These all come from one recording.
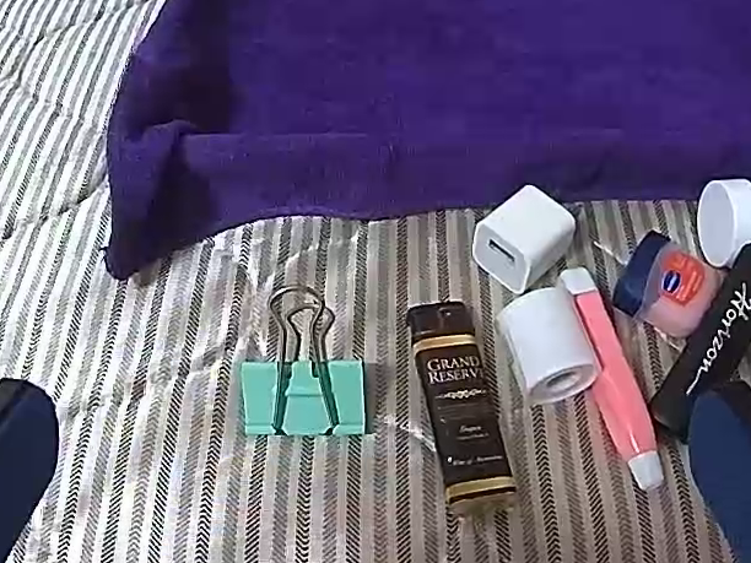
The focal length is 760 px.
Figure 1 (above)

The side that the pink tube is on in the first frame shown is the right.
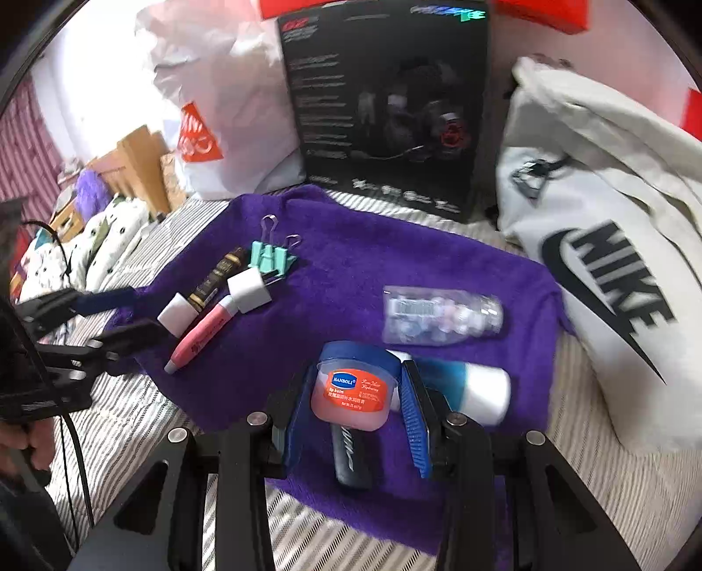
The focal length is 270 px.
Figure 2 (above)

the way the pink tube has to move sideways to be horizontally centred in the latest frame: right.
